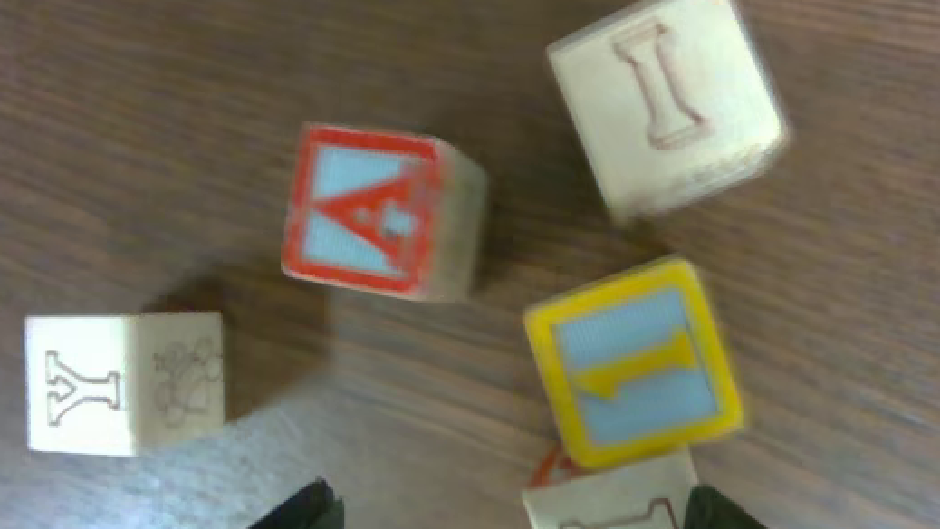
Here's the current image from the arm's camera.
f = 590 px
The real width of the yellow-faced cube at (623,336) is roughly 3.0 cm.
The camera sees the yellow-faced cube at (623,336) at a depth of 10.0 cm.
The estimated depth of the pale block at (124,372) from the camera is 12.5 cm.
